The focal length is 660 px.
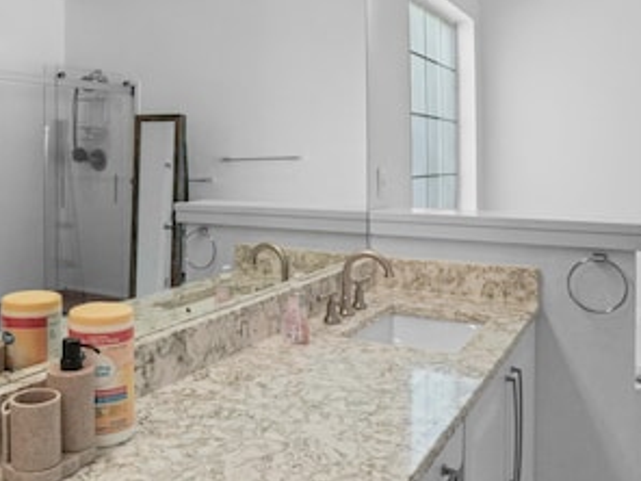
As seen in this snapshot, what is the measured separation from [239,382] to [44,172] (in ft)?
1.99

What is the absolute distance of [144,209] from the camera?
1.36 meters

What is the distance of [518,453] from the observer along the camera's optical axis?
1.97 metres

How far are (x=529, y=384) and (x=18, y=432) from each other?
5.35 feet

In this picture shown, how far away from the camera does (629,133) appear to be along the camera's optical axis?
148 inches

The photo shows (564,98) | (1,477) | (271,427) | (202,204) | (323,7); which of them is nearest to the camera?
(1,477)

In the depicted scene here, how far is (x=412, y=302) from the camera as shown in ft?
7.36

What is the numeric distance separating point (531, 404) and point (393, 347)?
731 millimetres

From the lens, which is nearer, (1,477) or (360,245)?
(1,477)

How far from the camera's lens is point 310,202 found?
2.01 meters

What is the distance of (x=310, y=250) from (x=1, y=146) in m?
1.30

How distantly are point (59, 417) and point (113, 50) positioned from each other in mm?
651

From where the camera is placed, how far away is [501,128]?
4.02 meters

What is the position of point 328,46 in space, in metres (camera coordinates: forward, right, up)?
(2.03, 0.02, 0.61)

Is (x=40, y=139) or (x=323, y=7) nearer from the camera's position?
(x=40, y=139)

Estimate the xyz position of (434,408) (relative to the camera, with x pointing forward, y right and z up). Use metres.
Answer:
(1.32, 0.20, -0.31)

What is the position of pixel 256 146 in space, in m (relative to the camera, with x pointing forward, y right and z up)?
(1.69, -0.17, 0.25)

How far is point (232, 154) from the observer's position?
5.30 ft

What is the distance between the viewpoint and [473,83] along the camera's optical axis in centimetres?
388

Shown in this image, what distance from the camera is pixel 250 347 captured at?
1.66 meters

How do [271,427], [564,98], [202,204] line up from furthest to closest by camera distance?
[564,98] > [202,204] > [271,427]

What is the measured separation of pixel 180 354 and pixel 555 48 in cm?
321

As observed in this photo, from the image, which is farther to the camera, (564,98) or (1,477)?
(564,98)
